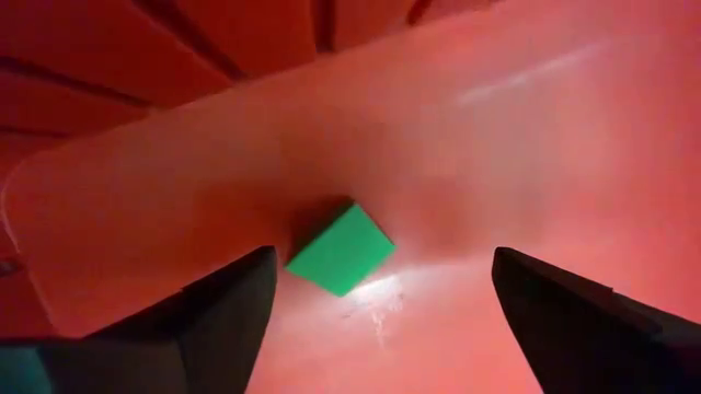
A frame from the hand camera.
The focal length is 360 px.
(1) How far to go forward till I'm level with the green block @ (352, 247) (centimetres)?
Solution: 2.0 centimetres
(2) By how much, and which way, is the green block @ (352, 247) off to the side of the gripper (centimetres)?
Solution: 1.1 centimetres left
